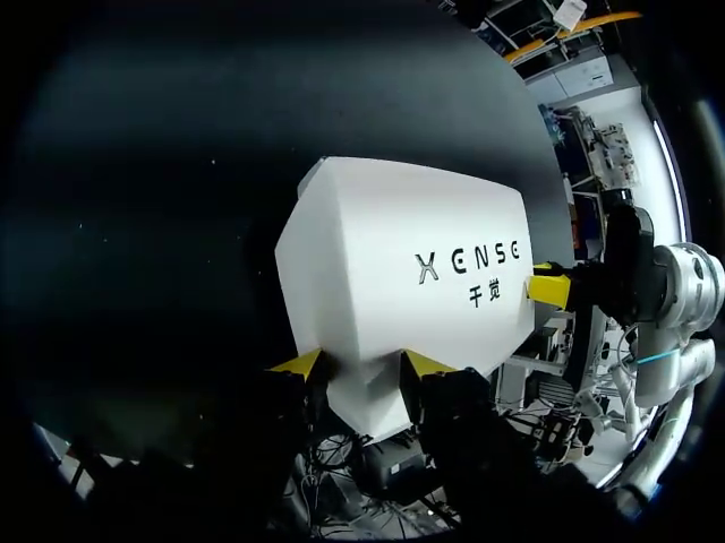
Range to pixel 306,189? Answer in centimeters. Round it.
10
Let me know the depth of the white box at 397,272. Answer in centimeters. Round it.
11
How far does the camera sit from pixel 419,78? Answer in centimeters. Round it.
19
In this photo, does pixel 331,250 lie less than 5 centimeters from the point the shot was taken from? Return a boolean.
False
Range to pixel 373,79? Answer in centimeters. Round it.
16
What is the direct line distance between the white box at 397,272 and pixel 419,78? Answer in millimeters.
223
